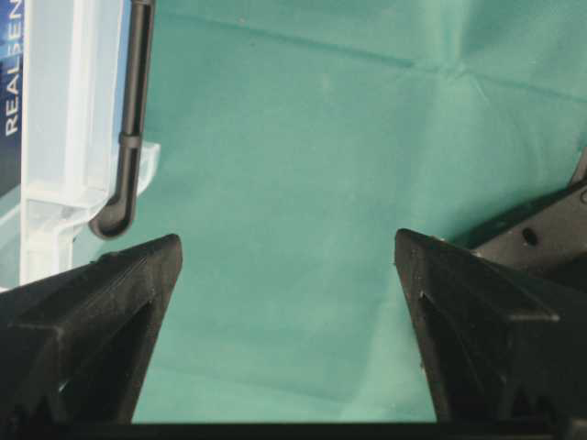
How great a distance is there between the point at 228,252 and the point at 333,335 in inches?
3.68

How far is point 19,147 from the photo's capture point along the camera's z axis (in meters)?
0.302

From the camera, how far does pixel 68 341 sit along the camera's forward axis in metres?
0.097

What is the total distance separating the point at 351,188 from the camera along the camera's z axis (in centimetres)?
37.2

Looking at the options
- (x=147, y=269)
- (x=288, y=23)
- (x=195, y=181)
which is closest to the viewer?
(x=147, y=269)

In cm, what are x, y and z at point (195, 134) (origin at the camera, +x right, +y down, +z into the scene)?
(-5.7, -5.7, 36.3)

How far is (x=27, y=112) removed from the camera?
18.9 centimetres

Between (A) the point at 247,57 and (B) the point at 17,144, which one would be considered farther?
(A) the point at 247,57

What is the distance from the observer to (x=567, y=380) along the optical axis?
0.078m

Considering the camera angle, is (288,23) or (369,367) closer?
(288,23)

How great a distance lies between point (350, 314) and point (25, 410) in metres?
0.332

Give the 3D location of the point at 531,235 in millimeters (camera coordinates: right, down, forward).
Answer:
(142, 5, 352)

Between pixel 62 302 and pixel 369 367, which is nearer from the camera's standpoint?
pixel 62 302

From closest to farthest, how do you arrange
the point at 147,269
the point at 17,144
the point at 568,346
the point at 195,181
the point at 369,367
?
the point at 568,346 → the point at 147,269 → the point at 17,144 → the point at 195,181 → the point at 369,367

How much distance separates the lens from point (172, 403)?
44.3 cm

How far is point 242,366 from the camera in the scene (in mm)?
427

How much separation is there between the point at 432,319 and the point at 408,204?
24.8cm

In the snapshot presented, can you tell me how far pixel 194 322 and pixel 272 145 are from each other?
13.9 cm

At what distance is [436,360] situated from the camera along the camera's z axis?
12.8 cm

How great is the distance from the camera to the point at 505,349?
92mm

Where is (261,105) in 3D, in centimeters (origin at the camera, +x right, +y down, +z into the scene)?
(-1.7, -7.2, 35.4)

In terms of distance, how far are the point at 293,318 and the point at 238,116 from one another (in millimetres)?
143
